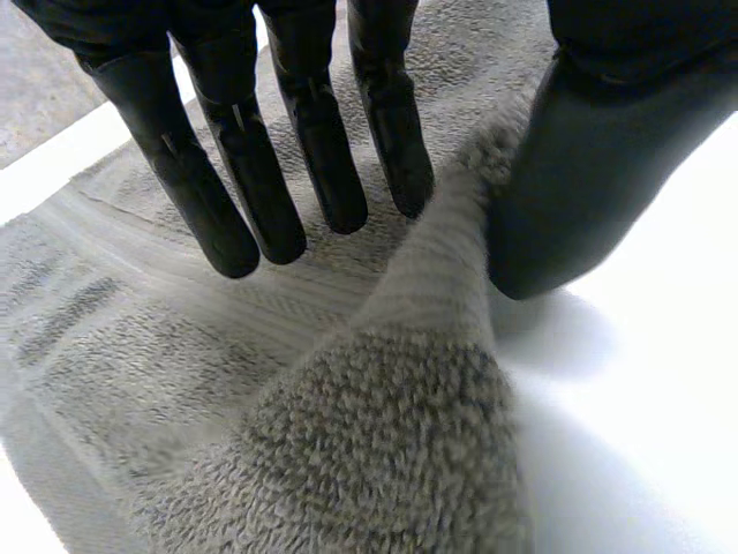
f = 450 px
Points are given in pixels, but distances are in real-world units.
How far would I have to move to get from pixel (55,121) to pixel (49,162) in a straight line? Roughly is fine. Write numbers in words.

Ten centimetres.

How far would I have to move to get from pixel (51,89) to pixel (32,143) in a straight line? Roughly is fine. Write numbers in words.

Eight centimetres.

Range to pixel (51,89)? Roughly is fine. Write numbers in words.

Fifty-nine centimetres.

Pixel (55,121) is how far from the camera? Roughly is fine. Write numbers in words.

Sixty centimetres.

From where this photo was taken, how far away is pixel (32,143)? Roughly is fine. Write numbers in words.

Fifty-nine centimetres.

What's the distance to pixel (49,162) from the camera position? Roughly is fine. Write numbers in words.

Fifty-four centimetres.

